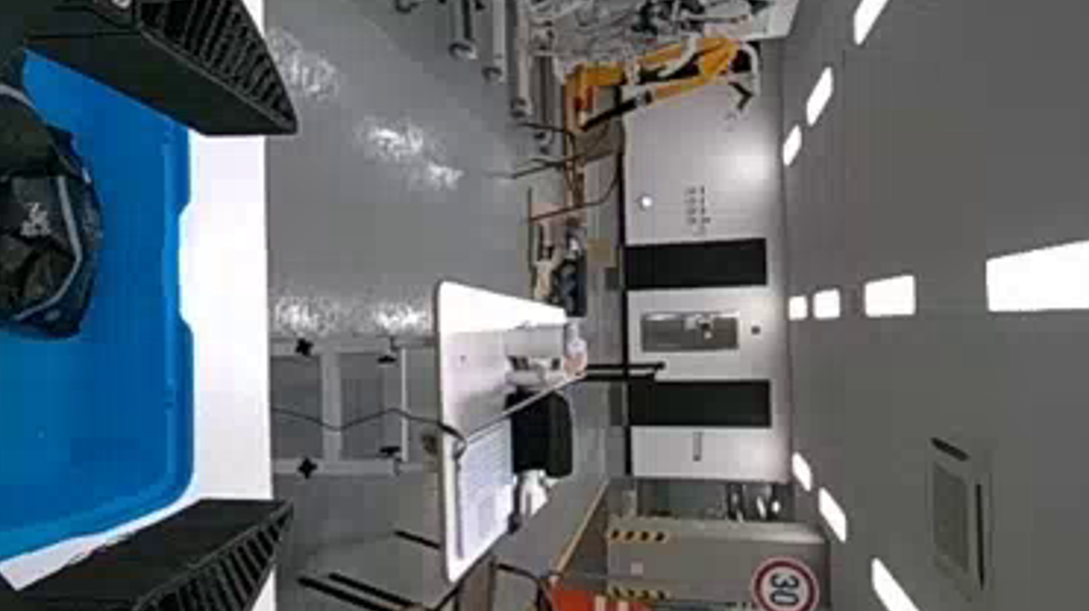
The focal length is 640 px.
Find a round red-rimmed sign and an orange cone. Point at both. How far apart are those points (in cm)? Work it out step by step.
Round red-rimmed sign: at (785, 580), depth ≈ 457.5 cm
Orange cone: at (582, 606), depth ≈ 470.4 cm
Offset in the image plane ≈ 147.7 cm
Depth offset = 470.4 - 457.5 = 12.9 cm
Straight-line distance = √(offset in the image plane² + depth offset²) = √(147.7² + 12.9²) = 148.3 cm
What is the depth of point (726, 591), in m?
7.554
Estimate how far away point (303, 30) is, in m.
2.072
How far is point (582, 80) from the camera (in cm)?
628.8
